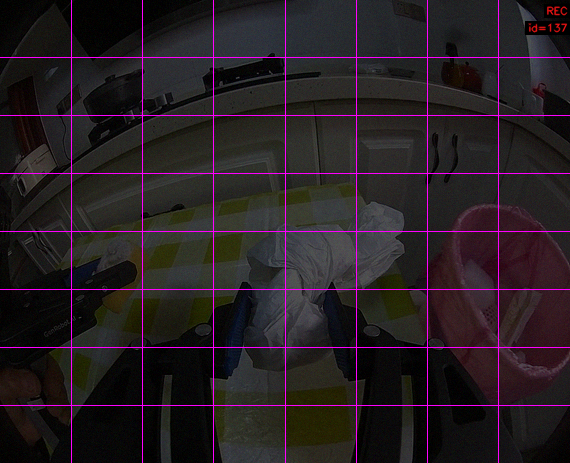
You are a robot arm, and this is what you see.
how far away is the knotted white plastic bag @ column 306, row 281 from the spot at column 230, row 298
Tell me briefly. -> Just about 17.5cm.
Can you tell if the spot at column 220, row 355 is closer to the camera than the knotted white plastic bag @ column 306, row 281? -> yep
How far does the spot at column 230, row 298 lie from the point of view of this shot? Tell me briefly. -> About 25.1cm.
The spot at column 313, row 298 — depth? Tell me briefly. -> The spot at column 313, row 298 sits about 10.4cm away.
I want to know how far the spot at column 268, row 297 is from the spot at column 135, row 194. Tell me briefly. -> ~48.7cm
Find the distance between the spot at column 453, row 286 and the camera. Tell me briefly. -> 14.9cm or so.
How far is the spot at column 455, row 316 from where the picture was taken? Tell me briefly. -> Around 14.4cm.
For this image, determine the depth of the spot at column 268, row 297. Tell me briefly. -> It's about 9.9cm away.
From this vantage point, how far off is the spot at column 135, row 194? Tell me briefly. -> Depth: 42.0cm.
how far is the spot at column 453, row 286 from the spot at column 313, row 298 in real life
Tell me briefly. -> roughly 14.2cm
